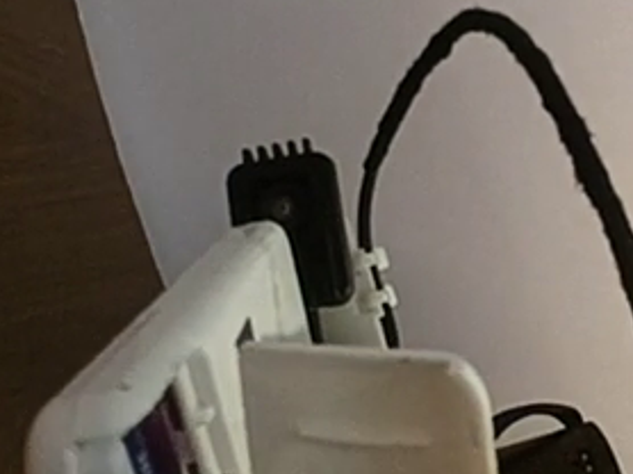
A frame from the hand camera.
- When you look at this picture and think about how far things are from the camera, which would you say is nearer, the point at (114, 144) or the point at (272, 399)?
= point at (272, 399)
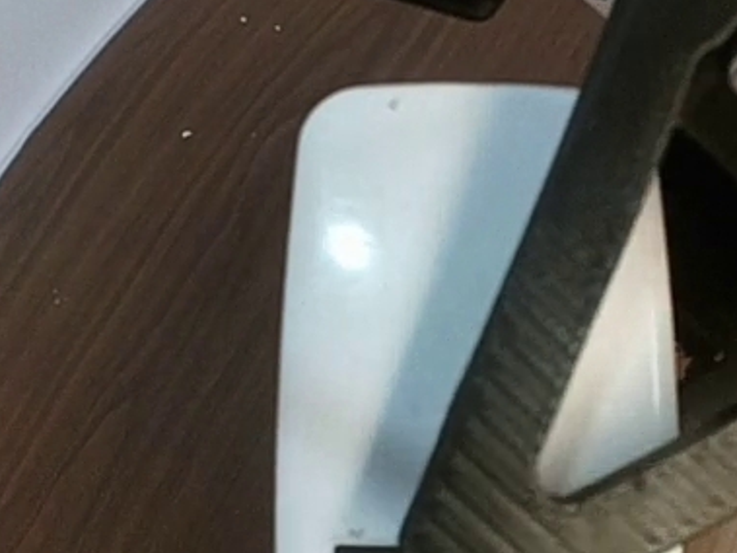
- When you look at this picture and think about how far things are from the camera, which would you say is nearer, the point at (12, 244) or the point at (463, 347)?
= point at (463, 347)
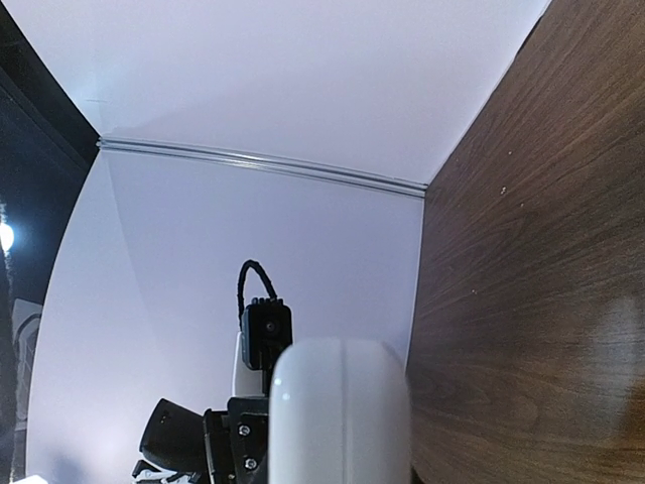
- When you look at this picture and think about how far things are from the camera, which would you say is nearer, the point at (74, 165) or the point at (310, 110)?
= point at (310, 110)
